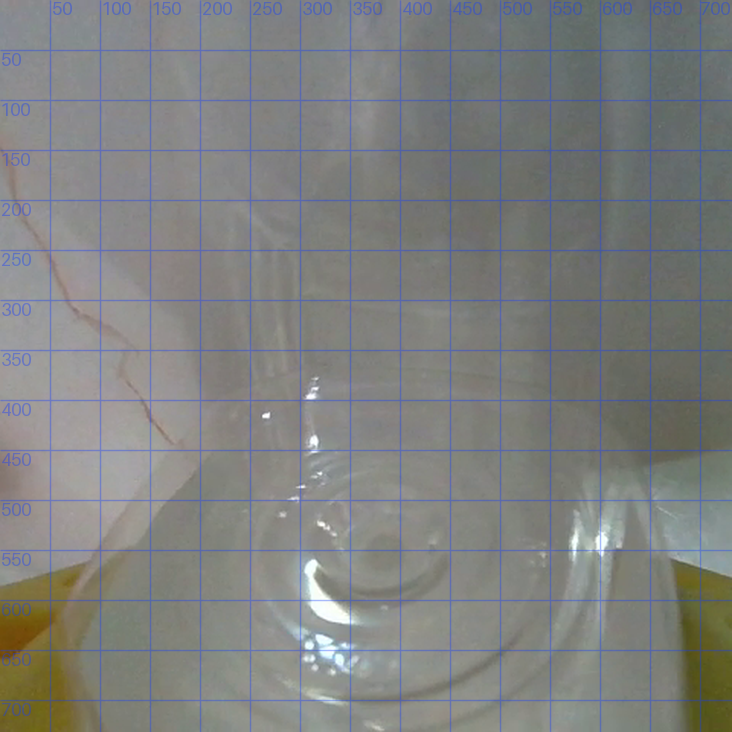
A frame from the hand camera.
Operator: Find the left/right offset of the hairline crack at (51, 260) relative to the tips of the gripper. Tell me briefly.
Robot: About 0.059m to the left.
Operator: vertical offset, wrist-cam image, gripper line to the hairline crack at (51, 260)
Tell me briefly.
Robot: 0.042m up in the tool frame.
